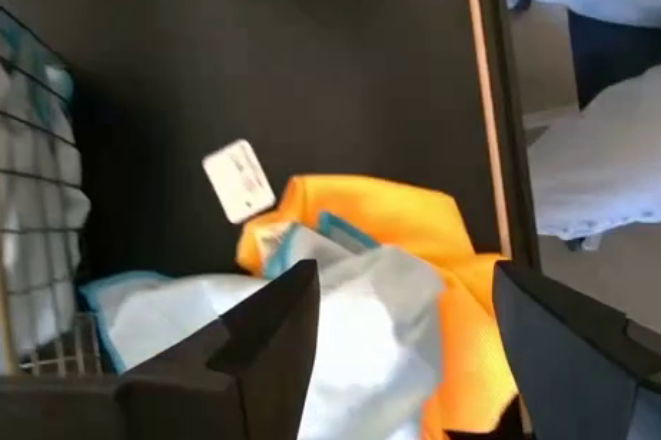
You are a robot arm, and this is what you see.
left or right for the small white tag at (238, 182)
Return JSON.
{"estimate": "left"}
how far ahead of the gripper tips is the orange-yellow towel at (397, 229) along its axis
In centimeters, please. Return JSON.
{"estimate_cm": 19}
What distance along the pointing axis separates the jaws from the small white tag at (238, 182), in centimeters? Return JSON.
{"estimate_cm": 21}
